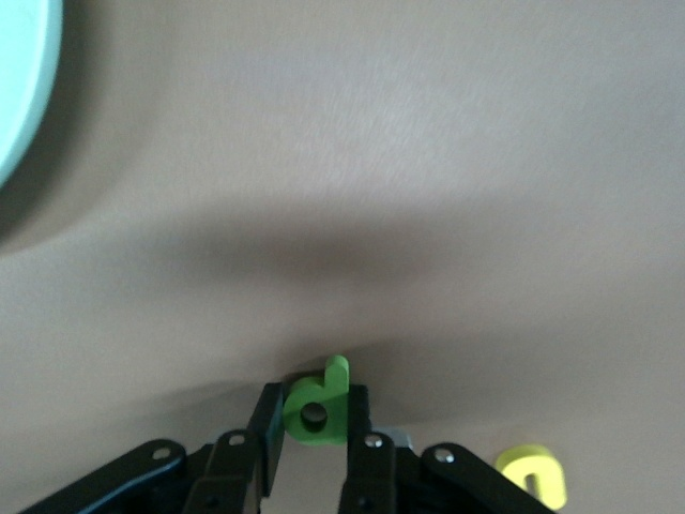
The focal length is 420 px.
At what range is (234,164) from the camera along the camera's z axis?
150mm

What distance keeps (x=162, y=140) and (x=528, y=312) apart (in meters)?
0.149

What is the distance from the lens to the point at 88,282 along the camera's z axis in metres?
0.158

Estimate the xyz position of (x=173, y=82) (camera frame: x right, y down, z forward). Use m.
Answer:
(-0.061, -0.063, 0.147)

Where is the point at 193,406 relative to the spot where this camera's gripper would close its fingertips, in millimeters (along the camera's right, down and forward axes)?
(-50, -1, 0)

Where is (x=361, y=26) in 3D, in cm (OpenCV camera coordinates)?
(0.6, -8.0, 14.2)

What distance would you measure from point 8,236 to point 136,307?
0.055 m

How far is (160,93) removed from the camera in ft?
0.483

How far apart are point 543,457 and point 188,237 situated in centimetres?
15.9

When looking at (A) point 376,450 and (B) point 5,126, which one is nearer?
(A) point 376,450

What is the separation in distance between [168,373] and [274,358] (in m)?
0.043

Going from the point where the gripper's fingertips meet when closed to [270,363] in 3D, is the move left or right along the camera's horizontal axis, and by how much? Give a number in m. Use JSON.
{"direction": "left", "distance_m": 0.018}

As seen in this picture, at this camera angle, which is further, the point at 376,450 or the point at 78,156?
the point at 78,156

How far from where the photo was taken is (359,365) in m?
0.160

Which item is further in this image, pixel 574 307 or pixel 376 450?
pixel 574 307

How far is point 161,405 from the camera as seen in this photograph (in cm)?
16.4

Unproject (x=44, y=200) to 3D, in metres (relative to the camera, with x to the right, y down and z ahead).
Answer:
(-0.113, -0.022, 0.154)

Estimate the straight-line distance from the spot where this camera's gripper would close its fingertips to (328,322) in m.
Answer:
0.036

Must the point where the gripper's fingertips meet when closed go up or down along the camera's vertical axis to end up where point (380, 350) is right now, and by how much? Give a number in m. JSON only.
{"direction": "up", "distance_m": 0.024}

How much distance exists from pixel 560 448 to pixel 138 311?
174 mm

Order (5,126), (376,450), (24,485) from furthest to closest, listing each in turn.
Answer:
1. (24,485)
2. (5,126)
3. (376,450)

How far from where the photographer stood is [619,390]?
15.9 centimetres

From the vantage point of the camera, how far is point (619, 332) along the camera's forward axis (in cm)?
15.6

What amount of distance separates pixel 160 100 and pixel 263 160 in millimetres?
43

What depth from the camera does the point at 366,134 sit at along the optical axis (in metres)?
0.148

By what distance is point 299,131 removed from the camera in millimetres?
148

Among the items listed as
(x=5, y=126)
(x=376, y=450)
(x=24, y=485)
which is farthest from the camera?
(x=24, y=485)
